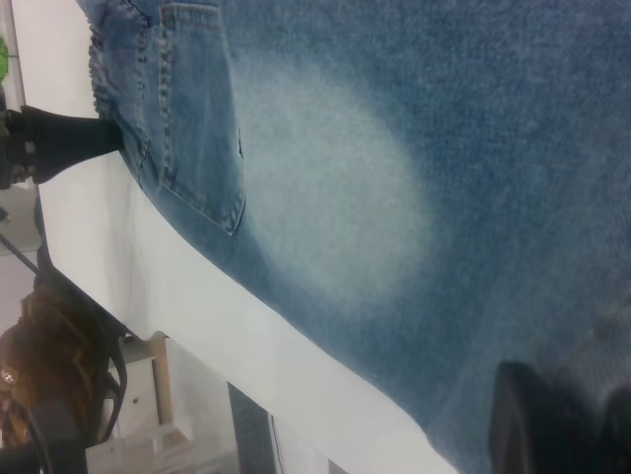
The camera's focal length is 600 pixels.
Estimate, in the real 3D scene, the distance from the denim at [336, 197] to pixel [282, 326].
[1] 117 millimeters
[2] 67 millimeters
1

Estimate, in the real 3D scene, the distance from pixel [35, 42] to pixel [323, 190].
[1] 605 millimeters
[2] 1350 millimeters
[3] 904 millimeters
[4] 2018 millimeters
1

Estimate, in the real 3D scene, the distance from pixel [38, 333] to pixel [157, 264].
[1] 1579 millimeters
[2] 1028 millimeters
1

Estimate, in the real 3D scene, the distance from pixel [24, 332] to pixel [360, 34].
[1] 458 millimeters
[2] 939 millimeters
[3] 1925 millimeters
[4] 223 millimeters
3

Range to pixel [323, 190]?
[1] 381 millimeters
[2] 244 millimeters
2

